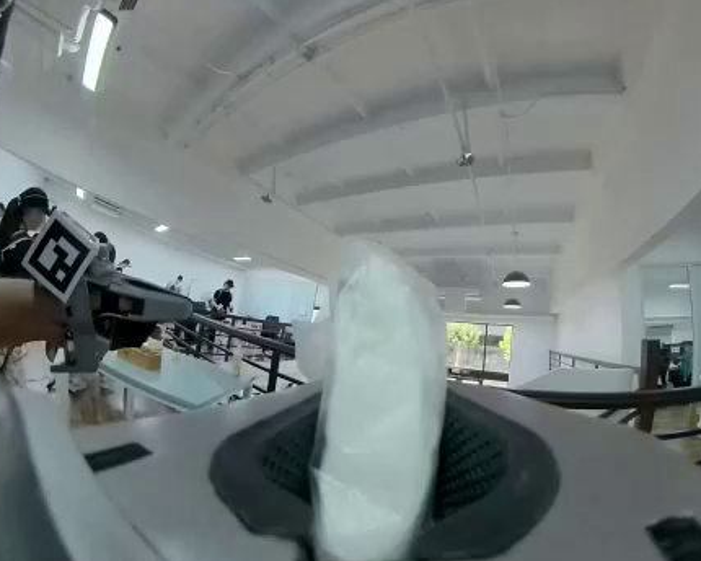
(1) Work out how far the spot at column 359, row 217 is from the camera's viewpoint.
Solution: Looks like 563.7 centimetres.
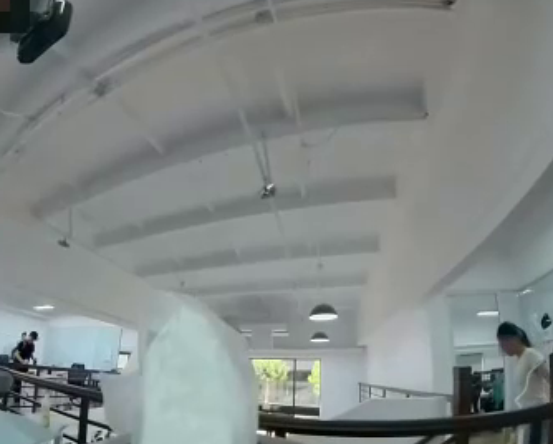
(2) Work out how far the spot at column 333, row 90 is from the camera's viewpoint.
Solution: Looks like 257.5 centimetres.
